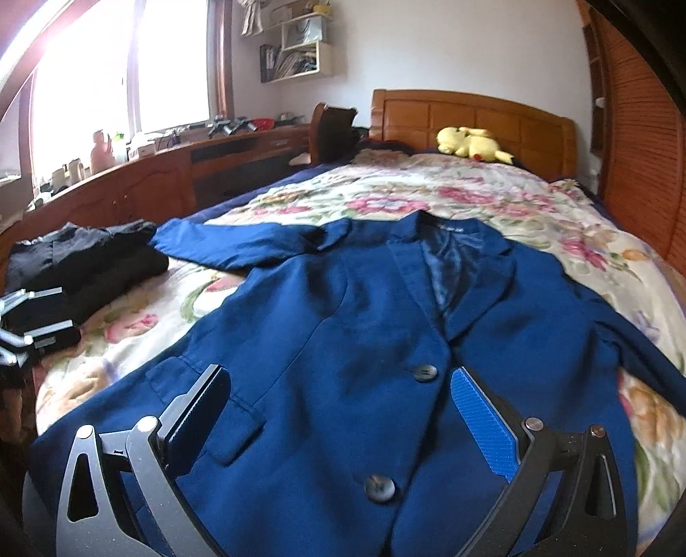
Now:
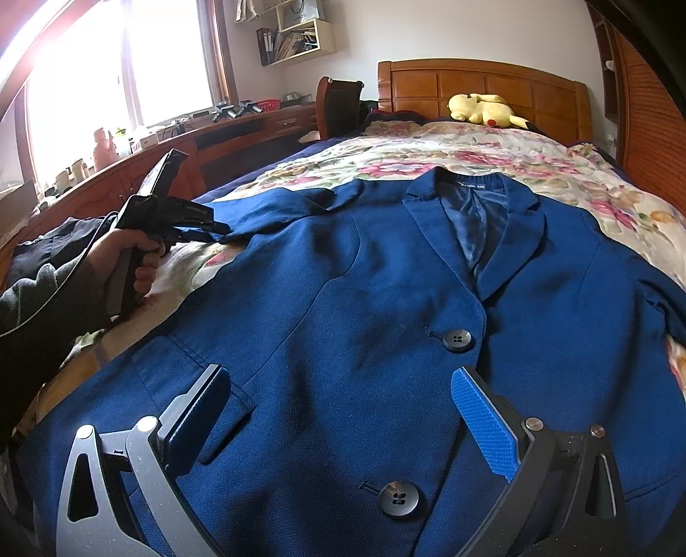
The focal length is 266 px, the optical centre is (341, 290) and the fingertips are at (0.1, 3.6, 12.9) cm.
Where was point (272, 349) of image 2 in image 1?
[277, 375]
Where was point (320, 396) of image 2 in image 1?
[317, 414]
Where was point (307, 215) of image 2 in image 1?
[301, 253]
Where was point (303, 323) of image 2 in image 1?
[302, 355]
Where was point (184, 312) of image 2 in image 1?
[194, 336]
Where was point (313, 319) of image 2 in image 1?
[310, 352]
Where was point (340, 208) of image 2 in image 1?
[330, 247]
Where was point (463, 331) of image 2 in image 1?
[430, 366]
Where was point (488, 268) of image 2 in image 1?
[458, 310]
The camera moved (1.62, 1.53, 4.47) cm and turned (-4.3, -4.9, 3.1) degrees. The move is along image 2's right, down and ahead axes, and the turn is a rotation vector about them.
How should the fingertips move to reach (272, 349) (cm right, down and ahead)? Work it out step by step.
In image 1: (277, 375)
Lens distortion: small
Corrected for the turn = (277, 375) rotated by (4.3, 4.9, -3.1) degrees = (306, 355)
Parallax in x = 306 − 272 = 34 px
Pixels from centre = 306 − 341 = -35 px
Depth = (focal length × move right − pixels from centre × move ahead) ÷ parallax = (266 × 1.62 − (-35) × 4.47) ÷ 34 = (430.92 − (-156.45)) ÷ 34 = 587.37 ÷ 34 = 17.3 cm
Right of the camera ≈ -4.7 cm
Down from the camera ≈ 4.0 cm
Offset = (right, down, depth) − fingertips = (-4.7, 4.0, 17.3) − (0.1, 3.6, 12.9) = (-4.8, 0.4, 4.4) cm
Is that point where the fingertips would close? no
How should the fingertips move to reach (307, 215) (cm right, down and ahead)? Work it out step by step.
In image 1: (301, 253)
Lens distortion: too large to triangulate
Depth ≈ 32.7 cm
Right of the camera ≈ -4.4 cm
Down from the camera ≈ -9.5 cm
Offset = (right, down, depth) − fingertips = (-4.4, -9.5, 32.7) − (0.1, 3.6, 12.9) = (-4.5, -13.1, 19.8) cm
Is that point where the fingertips would close? no
